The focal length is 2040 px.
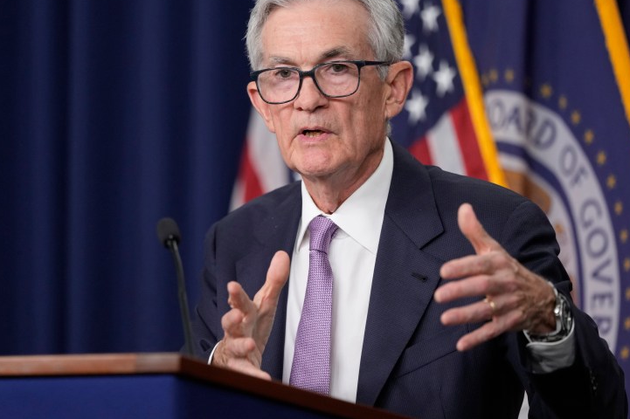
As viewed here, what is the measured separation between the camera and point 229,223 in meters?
4.62

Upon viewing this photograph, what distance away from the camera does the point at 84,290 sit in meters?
7.09

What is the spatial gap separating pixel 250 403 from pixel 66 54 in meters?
5.25

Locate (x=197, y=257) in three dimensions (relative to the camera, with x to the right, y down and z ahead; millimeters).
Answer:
(-402, 163, 7010)

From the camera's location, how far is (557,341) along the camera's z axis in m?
3.14

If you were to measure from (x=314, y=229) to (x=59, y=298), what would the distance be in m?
3.28

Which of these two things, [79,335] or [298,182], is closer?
[298,182]

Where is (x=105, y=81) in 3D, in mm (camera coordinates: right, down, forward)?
(-748, -456, 7276)

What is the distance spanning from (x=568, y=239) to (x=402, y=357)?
8.65 feet

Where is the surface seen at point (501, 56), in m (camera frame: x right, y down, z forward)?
(0.58, -0.47, 6.29)

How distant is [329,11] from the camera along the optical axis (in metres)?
4.09

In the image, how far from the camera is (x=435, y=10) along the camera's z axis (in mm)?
6486

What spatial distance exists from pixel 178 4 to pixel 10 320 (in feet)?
4.18

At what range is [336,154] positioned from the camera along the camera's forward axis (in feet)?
13.2

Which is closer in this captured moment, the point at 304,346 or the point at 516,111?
the point at 304,346

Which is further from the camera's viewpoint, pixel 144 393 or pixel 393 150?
pixel 393 150

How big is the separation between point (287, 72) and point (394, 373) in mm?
777

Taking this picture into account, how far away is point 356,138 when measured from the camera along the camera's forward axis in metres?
4.07

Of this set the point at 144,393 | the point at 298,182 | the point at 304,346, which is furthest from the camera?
the point at 298,182

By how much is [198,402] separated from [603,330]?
3.91 meters

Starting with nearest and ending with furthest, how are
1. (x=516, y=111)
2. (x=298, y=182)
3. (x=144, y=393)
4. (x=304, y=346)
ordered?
(x=144, y=393), (x=304, y=346), (x=298, y=182), (x=516, y=111)

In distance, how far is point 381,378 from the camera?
3.57 meters

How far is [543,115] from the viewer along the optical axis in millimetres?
6285
